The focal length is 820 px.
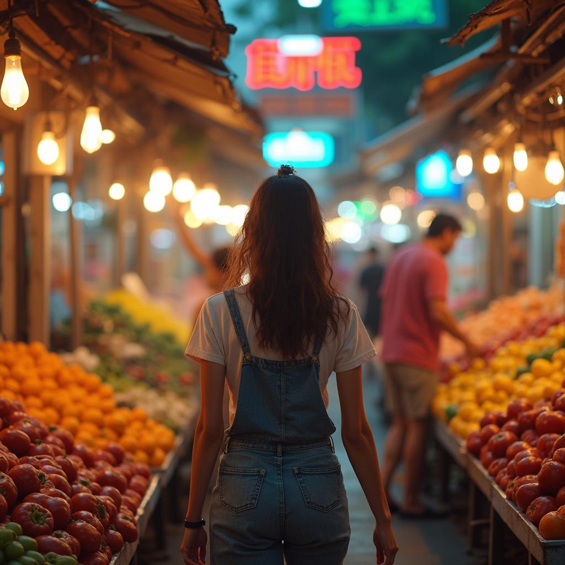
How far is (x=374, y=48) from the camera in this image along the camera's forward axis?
18.5 m

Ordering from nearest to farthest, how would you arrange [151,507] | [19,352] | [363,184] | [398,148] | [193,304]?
[151,507], [19,352], [398,148], [193,304], [363,184]

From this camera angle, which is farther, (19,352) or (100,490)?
(19,352)

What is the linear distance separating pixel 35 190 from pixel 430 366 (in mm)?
3284

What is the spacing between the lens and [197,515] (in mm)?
2865

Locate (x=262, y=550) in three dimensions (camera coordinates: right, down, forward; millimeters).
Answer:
(-65, 885, 2701)

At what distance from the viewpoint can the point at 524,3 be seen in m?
4.23

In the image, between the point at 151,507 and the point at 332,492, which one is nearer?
the point at 332,492

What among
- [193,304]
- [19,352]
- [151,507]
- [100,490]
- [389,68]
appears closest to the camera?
[100,490]

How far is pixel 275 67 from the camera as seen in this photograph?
52.9ft

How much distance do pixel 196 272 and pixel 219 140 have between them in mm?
6038

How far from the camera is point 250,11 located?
19.2 m

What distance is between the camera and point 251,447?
273 centimetres

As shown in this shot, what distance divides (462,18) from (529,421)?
44.3ft

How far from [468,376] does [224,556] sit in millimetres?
4439

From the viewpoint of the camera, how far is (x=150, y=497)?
4.46 meters

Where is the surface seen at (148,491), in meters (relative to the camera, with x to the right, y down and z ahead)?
(-0.75, 1.17, 4.59)

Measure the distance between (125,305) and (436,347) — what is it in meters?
4.31

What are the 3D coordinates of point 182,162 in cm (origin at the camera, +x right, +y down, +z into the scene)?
(-135, -162, 1108)

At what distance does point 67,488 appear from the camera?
11.2 feet

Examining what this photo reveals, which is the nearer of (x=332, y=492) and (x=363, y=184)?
(x=332, y=492)

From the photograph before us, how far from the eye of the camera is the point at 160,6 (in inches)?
186

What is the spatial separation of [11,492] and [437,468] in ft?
18.5
